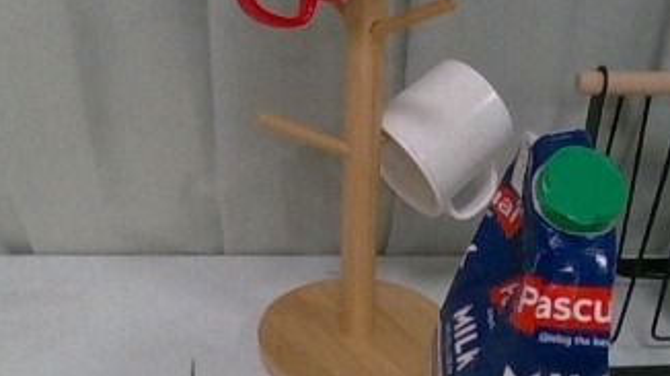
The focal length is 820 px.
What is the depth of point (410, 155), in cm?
45.9
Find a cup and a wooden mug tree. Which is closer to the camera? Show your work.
Cup: pixel (447, 128), depth ≈ 46.4 cm
Wooden mug tree: pixel (346, 340), depth ≈ 52.1 cm
Comparison: 46.4 < 52.1
Answer: cup
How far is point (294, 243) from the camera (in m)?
0.627
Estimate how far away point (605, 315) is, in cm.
29.1
